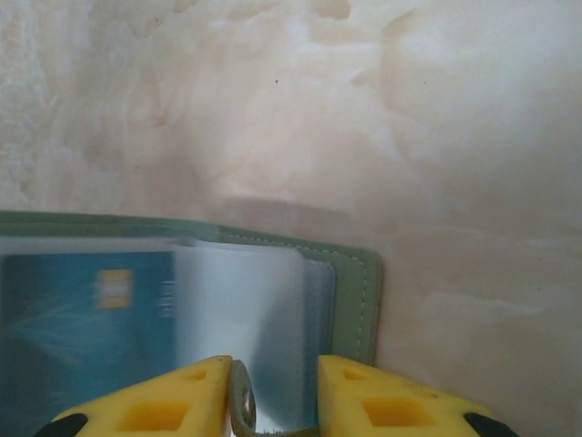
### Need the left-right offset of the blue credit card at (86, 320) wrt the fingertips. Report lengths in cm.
5 centimeters left.

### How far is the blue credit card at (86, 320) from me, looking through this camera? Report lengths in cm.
10 centimeters.

